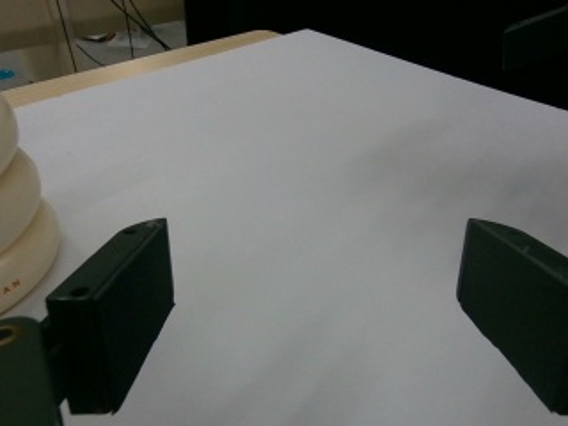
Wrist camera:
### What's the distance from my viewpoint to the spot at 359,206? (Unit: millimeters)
Roughly 285mm.

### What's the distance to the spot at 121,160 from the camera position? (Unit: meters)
Roughly 0.304m.

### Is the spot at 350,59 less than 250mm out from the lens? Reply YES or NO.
NO.

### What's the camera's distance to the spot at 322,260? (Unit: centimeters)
Roughly 24.0cm.

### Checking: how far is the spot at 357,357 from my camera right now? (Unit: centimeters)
Roughly 19.2cm.

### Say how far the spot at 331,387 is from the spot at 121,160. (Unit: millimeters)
Roughly 231mm.

